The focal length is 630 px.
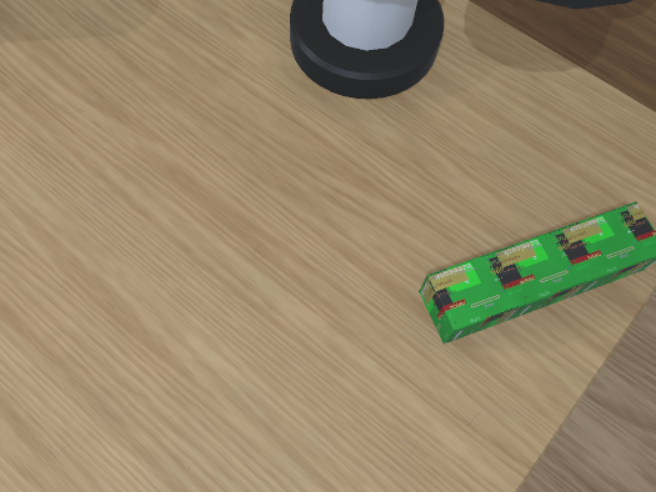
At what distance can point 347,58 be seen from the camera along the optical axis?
0.567 metres

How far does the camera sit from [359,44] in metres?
0.567

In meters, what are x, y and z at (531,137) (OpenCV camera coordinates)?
(0.185, -0.098, 0.583)

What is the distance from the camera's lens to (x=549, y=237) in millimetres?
498

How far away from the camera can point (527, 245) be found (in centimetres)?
49.4

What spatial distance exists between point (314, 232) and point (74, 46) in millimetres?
307

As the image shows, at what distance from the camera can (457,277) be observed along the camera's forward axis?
480 millimetres

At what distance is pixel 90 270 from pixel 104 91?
18.2 centimetres

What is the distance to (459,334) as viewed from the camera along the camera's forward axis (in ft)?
1.582

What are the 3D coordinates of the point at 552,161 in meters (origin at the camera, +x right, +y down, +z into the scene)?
(0.201, -0.075, 0.573)

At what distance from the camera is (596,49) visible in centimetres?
64.8

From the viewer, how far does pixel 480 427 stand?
47.3 centimetres

